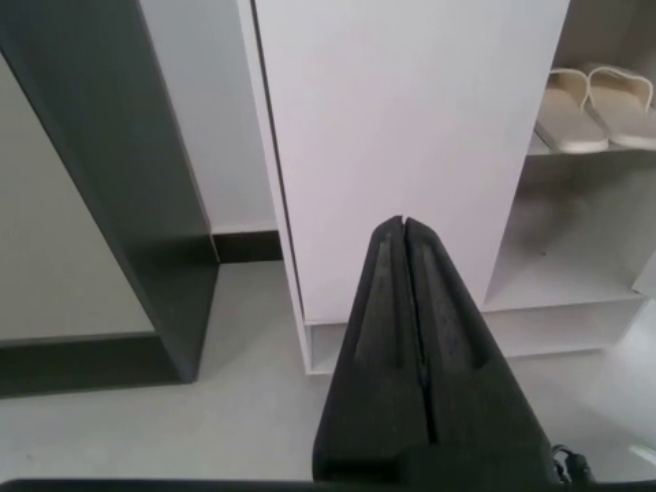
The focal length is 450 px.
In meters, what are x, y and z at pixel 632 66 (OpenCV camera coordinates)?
(0.391, -0.232, 0.539)

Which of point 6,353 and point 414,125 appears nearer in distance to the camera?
point 414,125

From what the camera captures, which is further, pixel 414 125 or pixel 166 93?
pixel 166 93

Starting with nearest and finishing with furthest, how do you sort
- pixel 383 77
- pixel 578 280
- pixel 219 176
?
pixel 383 77 → pixel 578 280 → pixel 219 176

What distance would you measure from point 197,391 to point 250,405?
0.079 m

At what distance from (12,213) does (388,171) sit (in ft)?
1.113

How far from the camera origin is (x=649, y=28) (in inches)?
19.97

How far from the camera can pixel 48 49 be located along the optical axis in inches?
14.45

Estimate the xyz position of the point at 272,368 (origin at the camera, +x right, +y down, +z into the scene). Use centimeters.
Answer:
(-7.7, 17.6, 64.5)

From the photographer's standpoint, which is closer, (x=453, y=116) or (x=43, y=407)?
(x=453, y=116)

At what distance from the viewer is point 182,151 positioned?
25.95 inches

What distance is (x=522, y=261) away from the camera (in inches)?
23.26

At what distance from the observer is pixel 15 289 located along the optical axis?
491 mm

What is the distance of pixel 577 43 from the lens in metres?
0.559

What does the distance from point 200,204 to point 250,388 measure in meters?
0.295

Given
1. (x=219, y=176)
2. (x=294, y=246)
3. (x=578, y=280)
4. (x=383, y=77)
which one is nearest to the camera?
(x=383, y=77)

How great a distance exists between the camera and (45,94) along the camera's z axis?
36.0 centimetres

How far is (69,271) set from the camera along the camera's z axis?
0.475m

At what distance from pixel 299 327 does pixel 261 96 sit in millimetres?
289

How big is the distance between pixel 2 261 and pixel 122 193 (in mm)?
130

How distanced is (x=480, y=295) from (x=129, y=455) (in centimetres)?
47.8

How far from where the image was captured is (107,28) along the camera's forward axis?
18.19 inches

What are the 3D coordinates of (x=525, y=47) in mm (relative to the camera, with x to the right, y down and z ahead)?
(150, -151, 327)
